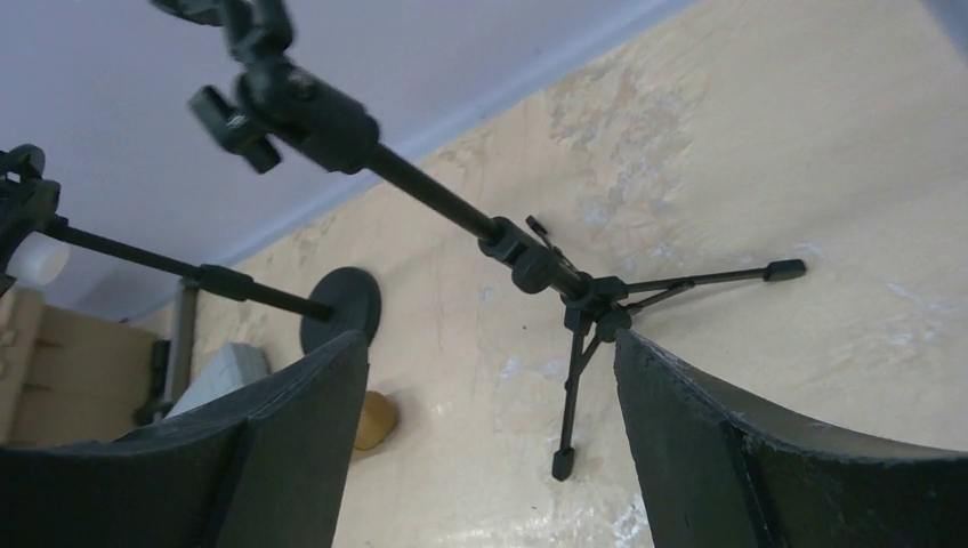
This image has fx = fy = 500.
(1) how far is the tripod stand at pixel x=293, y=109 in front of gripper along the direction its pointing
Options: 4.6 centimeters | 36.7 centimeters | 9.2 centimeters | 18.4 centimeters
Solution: 4.6 centimeters
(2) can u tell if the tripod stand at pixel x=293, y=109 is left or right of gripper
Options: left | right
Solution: left
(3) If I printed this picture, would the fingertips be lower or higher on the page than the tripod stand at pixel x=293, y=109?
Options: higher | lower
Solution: lower
